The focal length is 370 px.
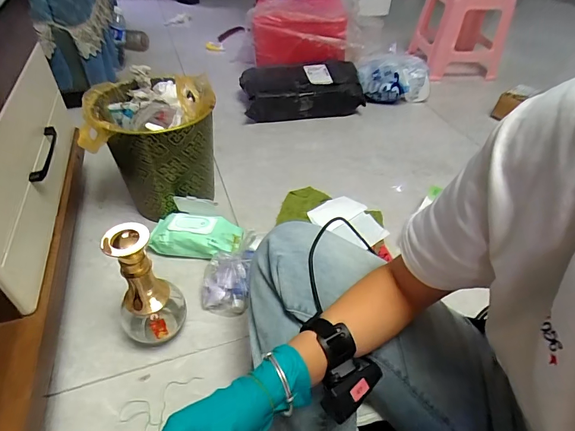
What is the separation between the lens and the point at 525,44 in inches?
55.02

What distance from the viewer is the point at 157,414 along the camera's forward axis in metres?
0.555

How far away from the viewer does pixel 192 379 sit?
59.4 centimetres

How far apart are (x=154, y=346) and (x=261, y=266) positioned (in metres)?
0.283

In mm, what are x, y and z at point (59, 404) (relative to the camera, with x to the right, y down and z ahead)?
(-348, 289, 560)

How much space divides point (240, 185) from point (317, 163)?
0.225 meters

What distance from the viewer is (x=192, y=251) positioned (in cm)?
76.1

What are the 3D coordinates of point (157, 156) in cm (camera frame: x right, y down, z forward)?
(-25.1, -11.4, 70.5)

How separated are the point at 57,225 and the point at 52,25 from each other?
28.96 inches

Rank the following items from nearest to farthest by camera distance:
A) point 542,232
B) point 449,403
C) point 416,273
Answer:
point 542,232
point 416,273
point 449,403

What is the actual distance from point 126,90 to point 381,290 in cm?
70.5

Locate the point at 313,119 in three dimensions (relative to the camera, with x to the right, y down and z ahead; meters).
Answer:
(0.086, -0.316, 1.198)

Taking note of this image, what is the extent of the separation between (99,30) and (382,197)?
1066 millimetres

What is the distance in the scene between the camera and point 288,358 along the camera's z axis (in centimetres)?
35.9

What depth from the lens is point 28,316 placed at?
0.516 metres

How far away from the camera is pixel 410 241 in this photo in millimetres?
380

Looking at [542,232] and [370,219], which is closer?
[542,232]

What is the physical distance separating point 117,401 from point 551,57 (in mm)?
1783

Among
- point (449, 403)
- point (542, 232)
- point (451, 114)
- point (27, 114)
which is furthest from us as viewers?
point (451, 114)

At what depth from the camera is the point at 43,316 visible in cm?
52.7

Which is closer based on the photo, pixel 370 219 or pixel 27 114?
pixel 27 114

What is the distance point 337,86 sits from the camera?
1.202m

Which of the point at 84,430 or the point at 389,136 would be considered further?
the point at 389,136
